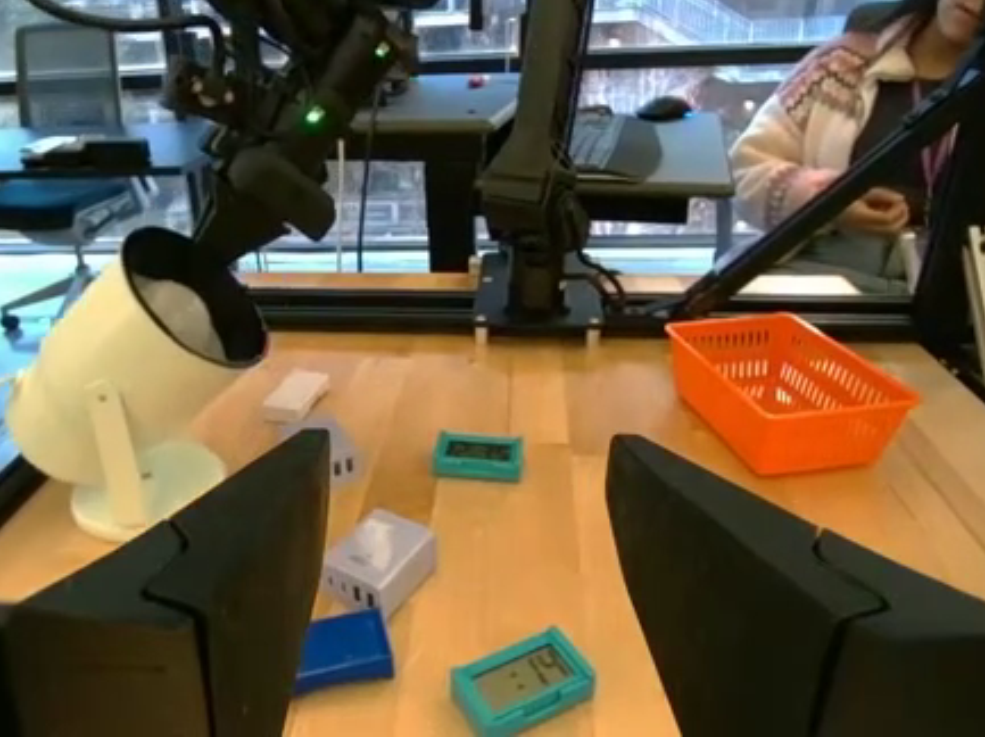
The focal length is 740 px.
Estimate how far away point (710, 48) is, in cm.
314.0
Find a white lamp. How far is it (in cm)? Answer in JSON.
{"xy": [155, 340], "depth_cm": 40.8}
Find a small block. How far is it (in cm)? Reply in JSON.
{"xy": [303, 387], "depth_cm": 63.5}
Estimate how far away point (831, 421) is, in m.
0.486
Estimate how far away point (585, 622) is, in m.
0.397
